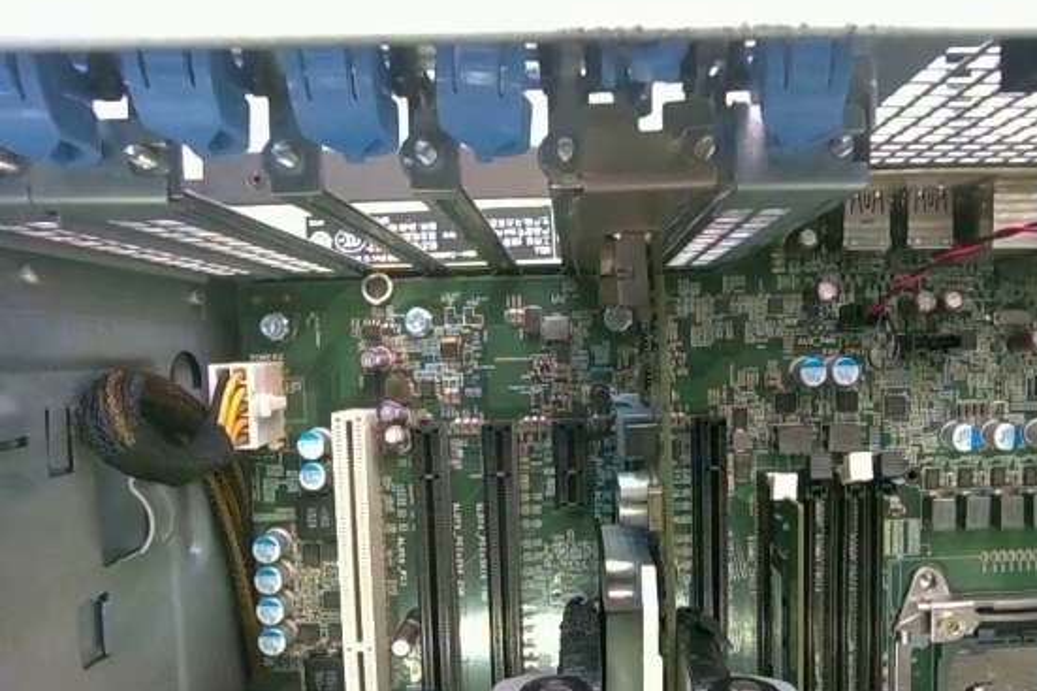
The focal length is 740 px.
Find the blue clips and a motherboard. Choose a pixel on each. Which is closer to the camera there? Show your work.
Blue clips: at (339, 95), depth ~ 9.2 cm
Motherboard: at (471, 351), depth ~ 21.7 cm
Compare the depths: 9.2 < 21.7
Answer: blue clips
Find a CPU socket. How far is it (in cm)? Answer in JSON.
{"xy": [1026, 669], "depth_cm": 22.6}
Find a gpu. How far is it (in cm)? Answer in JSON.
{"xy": [631, 669], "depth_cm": 14.7}
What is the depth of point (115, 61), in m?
0.098
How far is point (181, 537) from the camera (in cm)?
19.4
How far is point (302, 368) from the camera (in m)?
0.215
